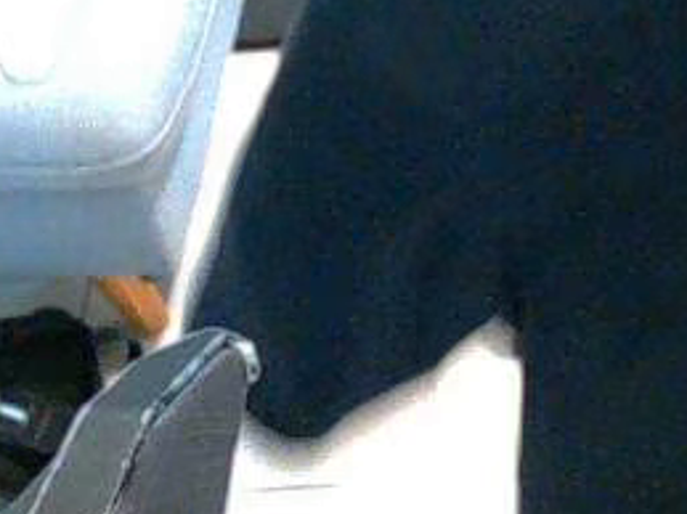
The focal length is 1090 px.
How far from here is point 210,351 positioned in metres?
0.10

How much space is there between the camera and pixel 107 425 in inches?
3.56

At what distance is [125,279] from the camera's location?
3.239ft

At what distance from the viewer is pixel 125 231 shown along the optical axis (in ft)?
2.92

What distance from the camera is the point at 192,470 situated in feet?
0.32

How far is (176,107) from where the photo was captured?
2.894 feet

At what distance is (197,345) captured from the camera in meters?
0.10

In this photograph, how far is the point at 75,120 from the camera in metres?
0.85
